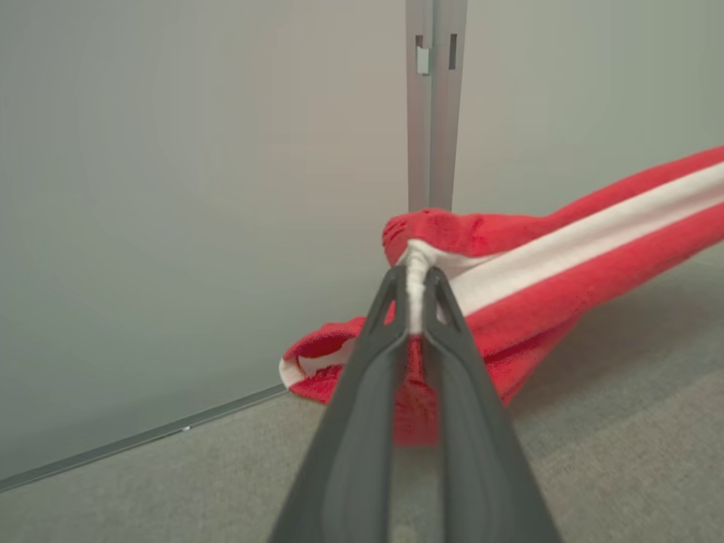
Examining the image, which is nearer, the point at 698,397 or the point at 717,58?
the point at 698,397

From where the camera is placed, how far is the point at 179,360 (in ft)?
1.606

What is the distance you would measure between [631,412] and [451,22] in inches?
15.69

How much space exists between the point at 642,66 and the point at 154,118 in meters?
0.620

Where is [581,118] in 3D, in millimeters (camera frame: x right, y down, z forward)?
(315, -221, 487)

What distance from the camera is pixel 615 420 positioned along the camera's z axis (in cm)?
14.9

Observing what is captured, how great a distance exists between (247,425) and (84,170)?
12.17 inches

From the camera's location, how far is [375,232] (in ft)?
1.574

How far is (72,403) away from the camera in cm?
47.4

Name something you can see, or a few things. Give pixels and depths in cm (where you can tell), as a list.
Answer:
- garment (599, 250)
- grey cushion (674, 423): 14.4 cm

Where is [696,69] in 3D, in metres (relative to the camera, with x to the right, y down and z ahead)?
(0.523, -0.319, 0.495)

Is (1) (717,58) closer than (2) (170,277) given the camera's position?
No

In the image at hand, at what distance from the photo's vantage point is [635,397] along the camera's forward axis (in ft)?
0.520

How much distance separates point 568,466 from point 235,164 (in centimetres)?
37.2

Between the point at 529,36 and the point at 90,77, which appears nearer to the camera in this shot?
the point at 90,77

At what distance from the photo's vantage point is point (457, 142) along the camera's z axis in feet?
1.489

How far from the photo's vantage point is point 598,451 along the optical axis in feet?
0.456

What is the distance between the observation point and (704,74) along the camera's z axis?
50.5 centimetres
